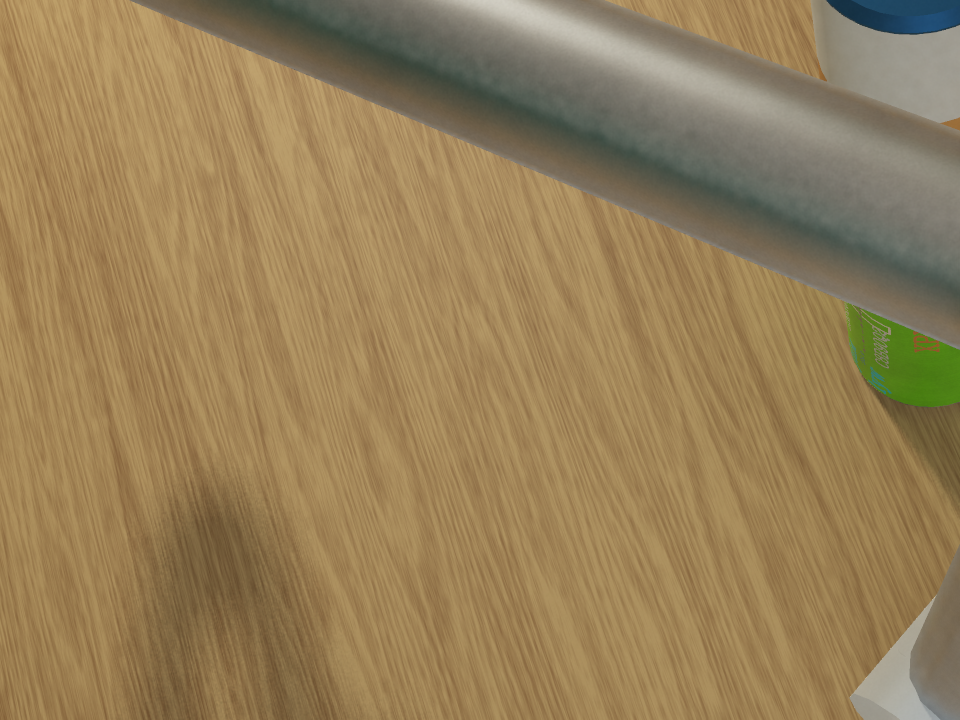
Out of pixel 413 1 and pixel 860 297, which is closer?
pixel 860 297

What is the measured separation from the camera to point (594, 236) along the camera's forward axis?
112.8 centimetres

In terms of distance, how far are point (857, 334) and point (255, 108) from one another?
35.2 cm

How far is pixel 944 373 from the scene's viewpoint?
101.9cm

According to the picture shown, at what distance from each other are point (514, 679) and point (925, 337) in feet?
0.789

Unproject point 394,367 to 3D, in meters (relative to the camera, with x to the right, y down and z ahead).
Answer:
(-0.042, 0.004, 1.120)

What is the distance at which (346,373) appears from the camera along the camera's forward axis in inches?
44.26

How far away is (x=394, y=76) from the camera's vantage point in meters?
0.572

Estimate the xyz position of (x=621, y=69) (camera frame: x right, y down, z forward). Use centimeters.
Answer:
(3.3, -6.8, 53.6)

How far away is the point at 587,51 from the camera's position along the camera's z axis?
542mm

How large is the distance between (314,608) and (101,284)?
0.214m

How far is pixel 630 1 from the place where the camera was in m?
1.179

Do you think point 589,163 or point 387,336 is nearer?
point 589,163

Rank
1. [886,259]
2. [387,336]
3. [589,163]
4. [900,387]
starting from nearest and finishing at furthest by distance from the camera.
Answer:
[886,259] → [589,163] → [900,387] → [387,336]

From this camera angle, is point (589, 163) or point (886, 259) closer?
point (886, 259)

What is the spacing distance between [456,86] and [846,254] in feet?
0.362

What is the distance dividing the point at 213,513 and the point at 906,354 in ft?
1.111

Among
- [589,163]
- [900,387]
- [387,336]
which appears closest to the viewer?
[589,163]

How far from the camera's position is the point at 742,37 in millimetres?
1157

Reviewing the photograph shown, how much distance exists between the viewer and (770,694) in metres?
1.019

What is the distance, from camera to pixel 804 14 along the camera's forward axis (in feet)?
3.792

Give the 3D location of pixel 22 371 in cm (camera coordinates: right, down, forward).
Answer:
(-23.0, 0.6, 116.0)

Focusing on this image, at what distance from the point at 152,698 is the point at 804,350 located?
1.133 ft
